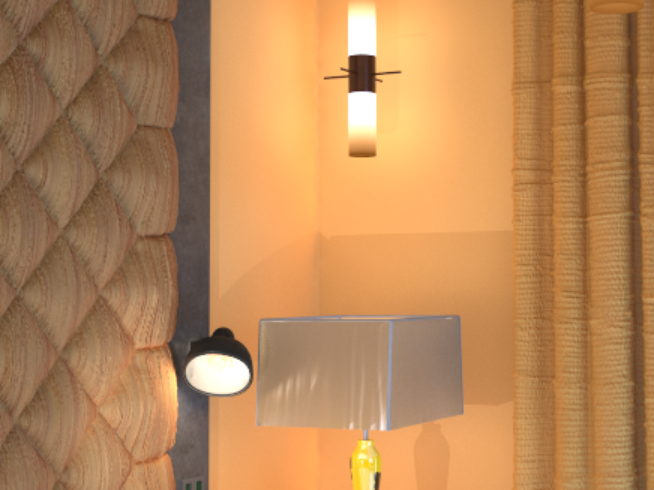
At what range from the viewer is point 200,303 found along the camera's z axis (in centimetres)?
381

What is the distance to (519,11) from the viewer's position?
3.94 metres

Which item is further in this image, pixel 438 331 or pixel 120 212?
pixel 438 331

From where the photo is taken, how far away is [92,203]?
3.38 metres

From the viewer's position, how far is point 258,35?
420 centimetres

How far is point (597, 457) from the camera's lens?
12.4 ft

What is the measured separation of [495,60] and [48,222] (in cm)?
163

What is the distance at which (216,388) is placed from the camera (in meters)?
3.73

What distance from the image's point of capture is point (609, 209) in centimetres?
376

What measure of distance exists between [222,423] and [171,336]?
455 millimetres

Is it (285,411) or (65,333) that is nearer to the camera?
(65,333)

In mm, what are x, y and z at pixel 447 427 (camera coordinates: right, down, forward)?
(386, 583, 4244)

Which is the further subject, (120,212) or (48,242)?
(120,212)

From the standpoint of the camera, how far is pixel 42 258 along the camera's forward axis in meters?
3.24

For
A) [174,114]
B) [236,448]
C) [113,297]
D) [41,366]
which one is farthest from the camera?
[236,448]

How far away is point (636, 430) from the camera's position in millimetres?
3795

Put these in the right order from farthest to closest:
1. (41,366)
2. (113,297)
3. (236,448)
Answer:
(236,448)
(113,297)
(41,366)

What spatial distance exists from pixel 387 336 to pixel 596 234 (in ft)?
2.29

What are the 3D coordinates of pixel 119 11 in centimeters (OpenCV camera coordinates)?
(-53, -60, 344)

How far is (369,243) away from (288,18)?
784 millimetres

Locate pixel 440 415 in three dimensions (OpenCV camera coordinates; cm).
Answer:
(33, 49, 385)

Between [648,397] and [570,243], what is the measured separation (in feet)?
1.63

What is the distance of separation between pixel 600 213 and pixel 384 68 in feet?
3.25
